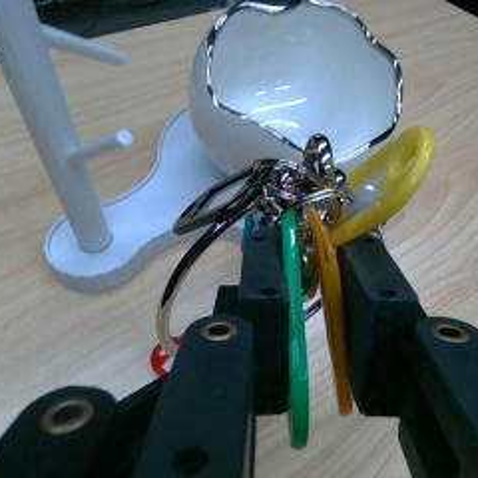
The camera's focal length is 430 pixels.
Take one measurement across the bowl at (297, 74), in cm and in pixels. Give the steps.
Real size ≈ 13.4 cm
Edges: (189, 90), (400, 83)
Size in pixels = √((400 - 189)² + (90 - 83)²) = 211 px
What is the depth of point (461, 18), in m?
0.533
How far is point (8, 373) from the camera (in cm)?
22.3
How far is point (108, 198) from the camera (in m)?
0.306
